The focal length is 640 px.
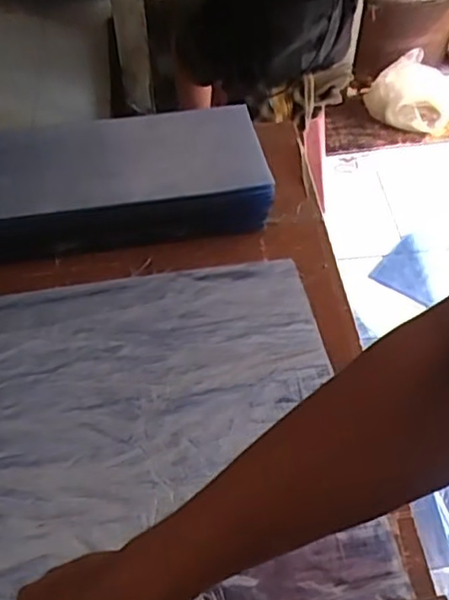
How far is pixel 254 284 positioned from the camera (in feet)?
2.357

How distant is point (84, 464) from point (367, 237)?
67.92 inches

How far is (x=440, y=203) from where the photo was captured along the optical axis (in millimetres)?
2443

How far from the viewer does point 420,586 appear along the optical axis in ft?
1.734

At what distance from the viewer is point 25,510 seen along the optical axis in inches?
21.14

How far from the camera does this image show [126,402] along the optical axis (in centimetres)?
61.3

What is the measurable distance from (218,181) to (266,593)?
441 millimetres

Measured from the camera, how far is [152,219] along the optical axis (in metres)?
0.738

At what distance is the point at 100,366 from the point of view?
0.634m

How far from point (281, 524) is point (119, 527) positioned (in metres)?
0.203

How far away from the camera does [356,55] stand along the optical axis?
7.842ft

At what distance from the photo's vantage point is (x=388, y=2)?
2368mm

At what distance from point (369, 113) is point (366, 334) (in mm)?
999

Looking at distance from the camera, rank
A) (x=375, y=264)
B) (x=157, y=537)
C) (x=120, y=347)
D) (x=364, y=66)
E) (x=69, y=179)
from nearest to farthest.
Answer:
1. (x=157, y=537)
2. (x=120, y=347)
3. (x=69, y=179)
4. (x=375, y=264)
5. (x=364, y=66)

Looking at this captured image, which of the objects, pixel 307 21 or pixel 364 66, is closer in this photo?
pixel 307 21

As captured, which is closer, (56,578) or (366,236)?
(56,578)

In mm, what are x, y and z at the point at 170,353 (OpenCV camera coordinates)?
(-56, 55, 651)

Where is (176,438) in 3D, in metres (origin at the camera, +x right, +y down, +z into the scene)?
(-0.045, 0.131, 0.592)

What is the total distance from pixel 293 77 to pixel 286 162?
0.764m

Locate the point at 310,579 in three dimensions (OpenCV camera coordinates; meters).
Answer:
(0.071, 0.231, 0.518)

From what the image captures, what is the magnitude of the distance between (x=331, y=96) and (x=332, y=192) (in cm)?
63.1

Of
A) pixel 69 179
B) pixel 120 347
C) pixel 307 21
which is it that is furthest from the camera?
pixel 307 21

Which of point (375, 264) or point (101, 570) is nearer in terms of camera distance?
point (101, 570)
